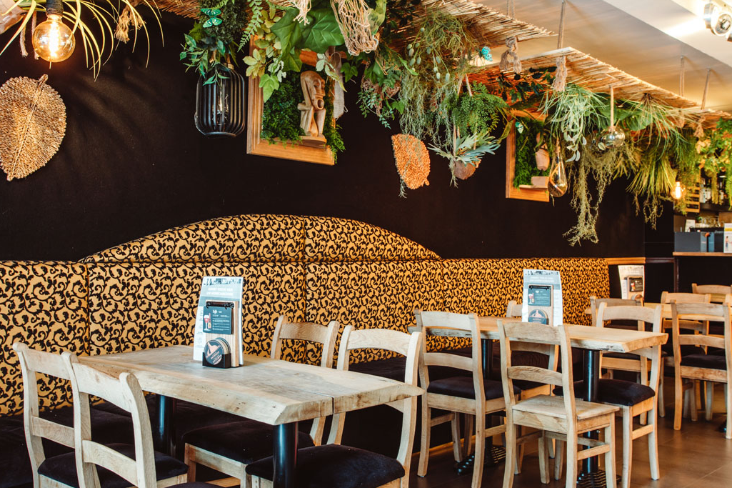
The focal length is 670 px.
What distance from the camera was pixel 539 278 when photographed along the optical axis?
162 inches

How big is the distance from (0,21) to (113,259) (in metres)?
1.33

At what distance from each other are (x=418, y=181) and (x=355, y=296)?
1.51 metres

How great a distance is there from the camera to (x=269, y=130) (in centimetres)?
456

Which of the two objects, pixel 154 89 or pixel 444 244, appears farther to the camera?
pixel 444 244

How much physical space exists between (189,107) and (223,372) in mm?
2264

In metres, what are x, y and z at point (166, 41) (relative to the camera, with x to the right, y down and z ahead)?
(-1.23, -1.25, 4.09)

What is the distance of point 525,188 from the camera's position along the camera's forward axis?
732 cm

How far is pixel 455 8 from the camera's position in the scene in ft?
13.4

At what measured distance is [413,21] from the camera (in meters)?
4.20

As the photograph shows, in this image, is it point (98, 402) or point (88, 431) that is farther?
point (98, 402)

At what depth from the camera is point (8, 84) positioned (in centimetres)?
338

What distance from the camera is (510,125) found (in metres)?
6.43

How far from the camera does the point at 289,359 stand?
438cm

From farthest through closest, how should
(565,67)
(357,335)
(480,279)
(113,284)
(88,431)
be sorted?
(480,279), (565,67), (113,284), (357,335), (88,431)

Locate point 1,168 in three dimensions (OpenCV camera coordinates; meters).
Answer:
(-1.87, -0.38, 3.38)

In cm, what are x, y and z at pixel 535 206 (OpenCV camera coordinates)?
(188, -42, 756)

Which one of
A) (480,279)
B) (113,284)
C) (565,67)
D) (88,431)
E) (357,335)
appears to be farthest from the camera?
(480,279)

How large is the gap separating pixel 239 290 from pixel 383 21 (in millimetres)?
2027

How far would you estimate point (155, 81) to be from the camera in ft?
13.2

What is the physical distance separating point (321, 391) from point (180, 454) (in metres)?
1.19

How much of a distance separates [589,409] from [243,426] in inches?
73.8

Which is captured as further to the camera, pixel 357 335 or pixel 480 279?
pixel 480 279
